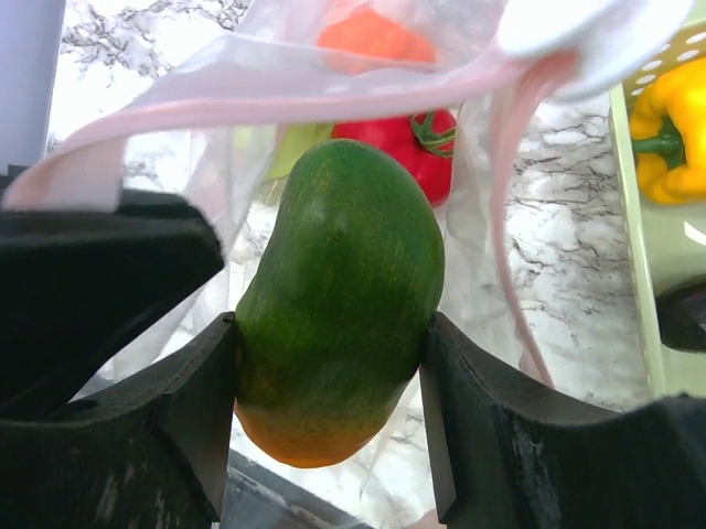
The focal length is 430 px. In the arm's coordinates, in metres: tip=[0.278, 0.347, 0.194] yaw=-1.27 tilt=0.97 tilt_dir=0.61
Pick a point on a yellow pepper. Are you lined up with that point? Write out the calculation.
Yellow pepper: pixel (667, 120)
Spot straight below the gripper: (339, 324)
Error right in the picture ≈ 0.122 m
Error up in the picture ≈ 0.092 m
Picture right, in the arm's axes = (cos(yaw), sin(yaw)) = (cos(-1.27), sin(-1.27)) = (0.296, -0.955)
Picture up, in the arm's axes = (-sin(yaw), cos(yaw)) = (0.955, 0.296)
Move = error right × picture right + error up × picture up = 0.122 × (0.296, -0.955) + 0.092 × (0.955, 0.296) = (0.124, -0.089) m
Goal = tip + move = (0.278, 0.347) + (0.124, -0.089) = (0.402, 0.258) m
Length of the move = √(0.124² + (-0.089)²) = 0.153 m
Lined up (within 0.02 m)? 0.153 ≥ 0.02, so no
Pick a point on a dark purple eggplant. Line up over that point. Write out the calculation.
Dark purple eggplant: pixel (680, 303)
Spot straight below the gripper: (339, 324)
Error right in the picture ≈ 0.128 m
Error up in the picture ≈ 0.000 m
Picture right, in the arm's axes = (cos(yaw), sin(yaw)) = (cos(-1.27), sin(-1.27)) = (0.296, -0.955)
Picture up, in the arm's axes = (-sin(yaw), cos(yaw)) = (0.955, 0.296)
Move = error right × picture right + error up × picture up = 0.128 × (0.296, -0.955) + 0.000 × (0.955, 0.296) = (0.038, -0.122) m
Goal = tip + move = (0.278, 0.347) + (0.038, -0.122) = (0.316, 0.225) m
Length of the move = √(0.038² + (-0.122)²) = 0.128 m
Lined up already (within 0.02 m)? 0.128 ≥ 0.02, so no
